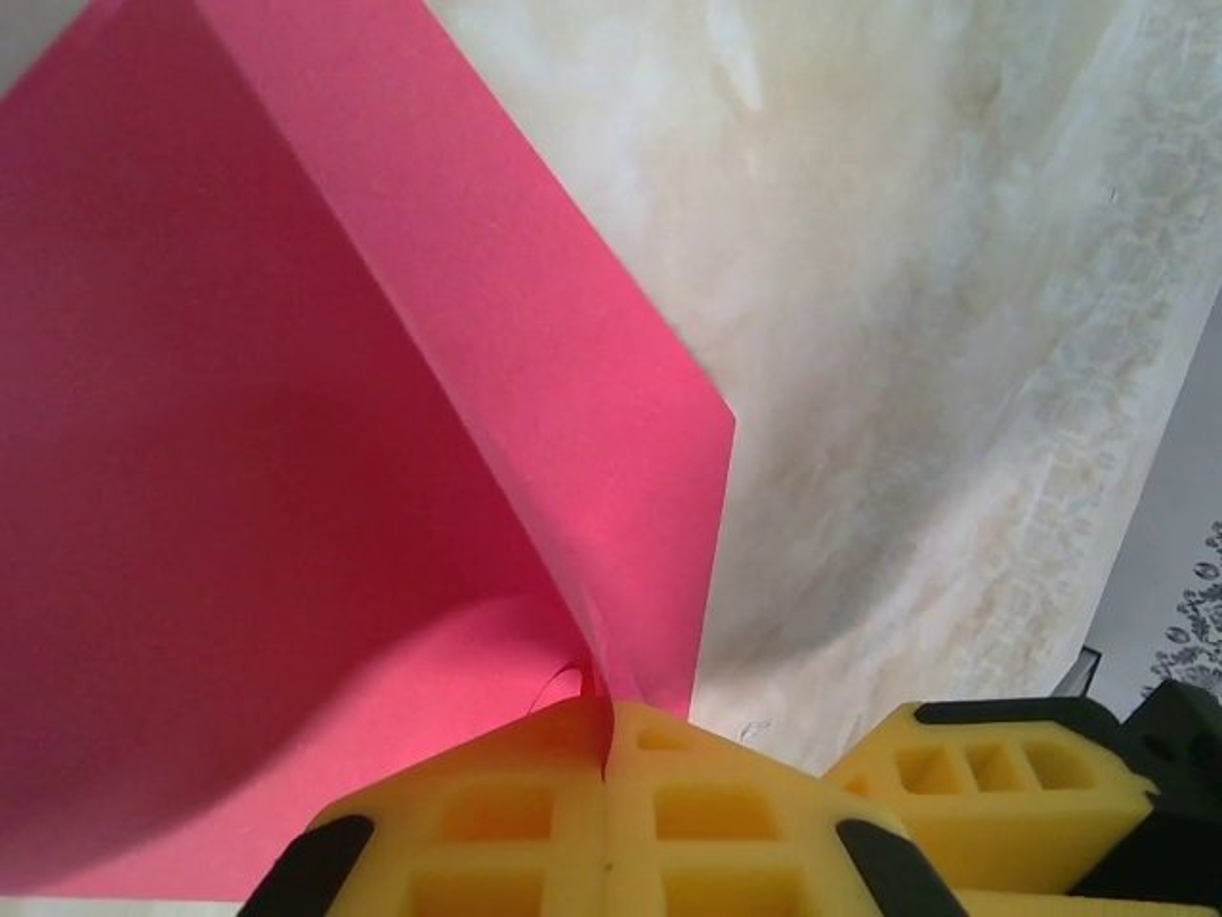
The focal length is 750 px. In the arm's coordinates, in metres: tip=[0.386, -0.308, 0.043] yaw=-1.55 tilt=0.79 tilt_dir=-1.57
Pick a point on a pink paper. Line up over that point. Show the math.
Pink paper: pixel (363, 444)
Where the gripper would land: (490, 650)
Offset right in the picture ≈ -0.014 m
Offset up in the picture ≈ 0.037 m
Picture right, in the arm's axes = (cos(yaw), sin(yaw)) = (cos(-1.55), sin(-1.55)) = (0.021, -1.000)
Picture up, in the arm's axes = (-sin(yaw), cos(yaw)) = (1.000, 0.021)
Move = offset right × picture right + offset up × picture up = -0.014 × (0.021, -1.000) + 0.037 × (1.000, 0.021) = (0.037, 0.015) m
Goal = tip + move = (0.386, -0.308) + (0.037, 0.015) = (0.423, -0.293) m
Distance to move = √(0.037² + 0.015²) = 0.040 m
Lined up already (within 0.02 m)? 0.040 ≥ 0.02, so no
